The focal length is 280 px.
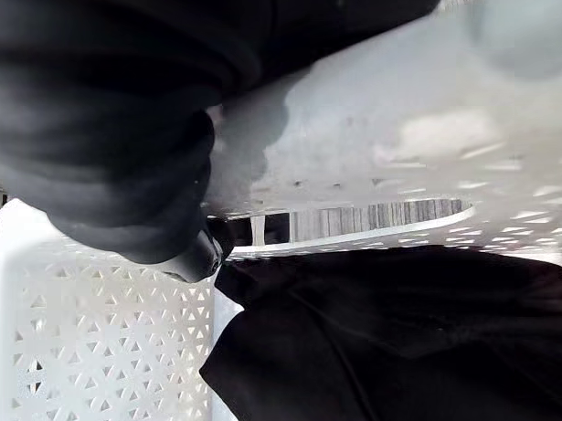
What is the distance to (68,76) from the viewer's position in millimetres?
33

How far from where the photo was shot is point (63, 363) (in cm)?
13.4

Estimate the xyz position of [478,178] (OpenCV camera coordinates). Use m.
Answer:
(0.047, -0.007, 0.066)

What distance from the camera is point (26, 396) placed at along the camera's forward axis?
0.12m

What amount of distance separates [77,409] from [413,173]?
7.58 inches

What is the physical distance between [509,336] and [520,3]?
0.15 m

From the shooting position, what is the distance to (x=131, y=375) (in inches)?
6.49

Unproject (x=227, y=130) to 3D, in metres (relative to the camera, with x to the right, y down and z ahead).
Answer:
(-0.013, -0.020, 0.069)

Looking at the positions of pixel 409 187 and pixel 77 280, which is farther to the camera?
pixel 77 280

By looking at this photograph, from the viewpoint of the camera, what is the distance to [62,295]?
13.9 cm

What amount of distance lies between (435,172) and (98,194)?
6.8cm

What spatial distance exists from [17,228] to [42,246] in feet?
0.04

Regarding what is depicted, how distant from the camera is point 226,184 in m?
0.08

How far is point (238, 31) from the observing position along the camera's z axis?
4.2 centimetres

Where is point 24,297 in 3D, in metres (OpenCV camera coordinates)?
(-0.122, 0.041, 0.124)

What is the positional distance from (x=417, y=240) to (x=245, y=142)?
0.370 ft

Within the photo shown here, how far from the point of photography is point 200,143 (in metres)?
0.06

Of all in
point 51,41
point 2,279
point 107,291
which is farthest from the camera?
point 107,291

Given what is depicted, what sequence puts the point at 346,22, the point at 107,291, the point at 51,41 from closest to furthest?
1. the point at 51,41
2. the point at 346,22
3. the point at 107,291

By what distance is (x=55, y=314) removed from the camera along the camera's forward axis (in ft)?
0.44

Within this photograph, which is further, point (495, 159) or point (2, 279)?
point (2, 279)

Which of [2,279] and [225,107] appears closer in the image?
[225,107]

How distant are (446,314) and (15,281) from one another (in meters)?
0.21
